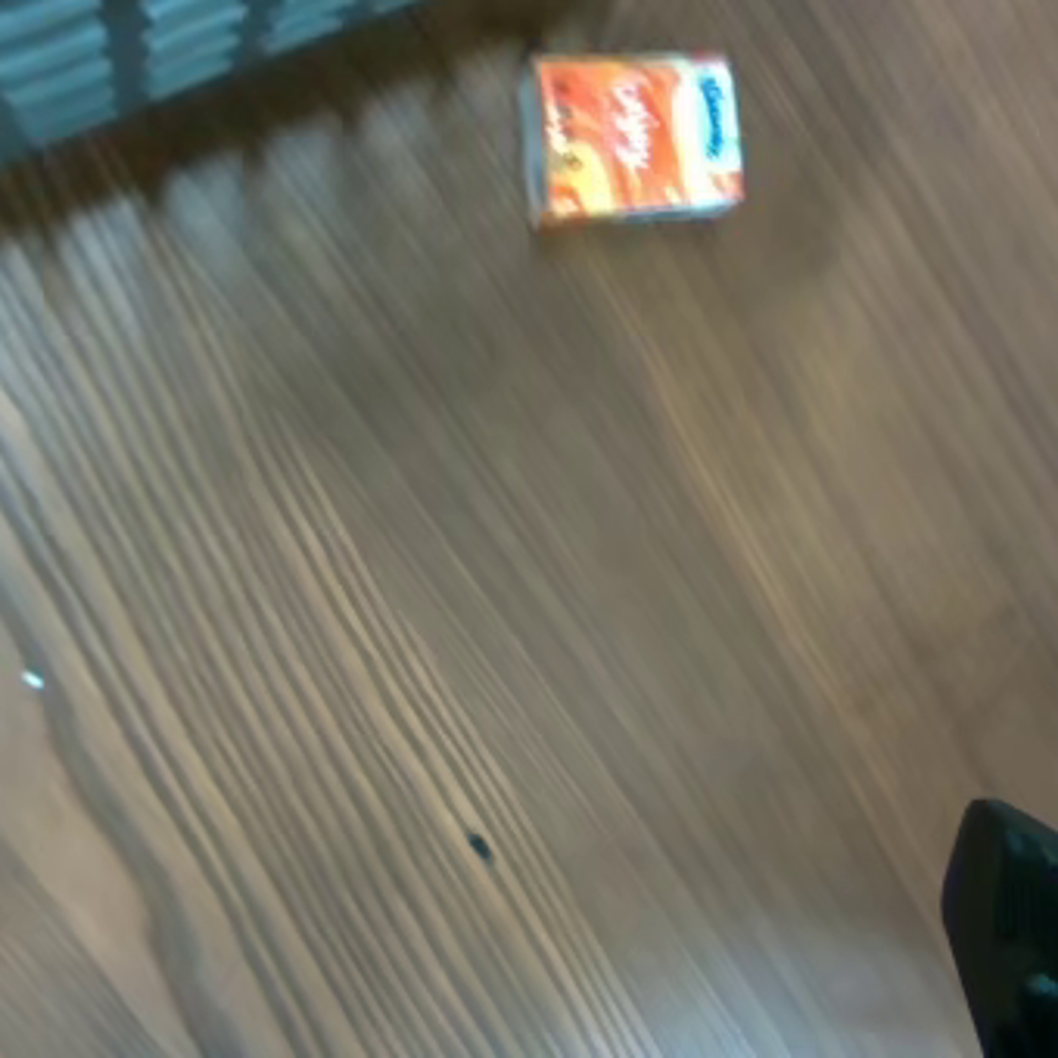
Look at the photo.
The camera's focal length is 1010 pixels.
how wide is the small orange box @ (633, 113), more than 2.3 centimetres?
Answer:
Yes.
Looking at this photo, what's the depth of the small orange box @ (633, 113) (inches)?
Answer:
13.6 inches.
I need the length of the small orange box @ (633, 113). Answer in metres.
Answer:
0.076 metres.
